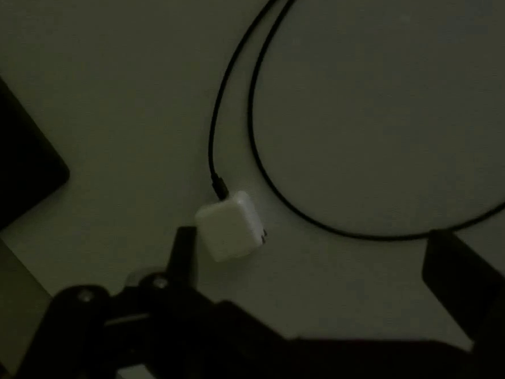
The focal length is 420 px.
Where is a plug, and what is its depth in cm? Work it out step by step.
Location: (228, 228)
Edges: (218, 202), (243, 256)
Apparent size = sqrt((243 - 218)**2 + (256 - 202)**2) = 60 px
Physical size ~ 4.5 cm
Distance = focal length * physical size / apparent size = 420 * 4.5 / 60 = 31.5 cm
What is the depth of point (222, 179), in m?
0.34
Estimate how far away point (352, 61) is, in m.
0.30
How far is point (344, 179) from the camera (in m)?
0.32
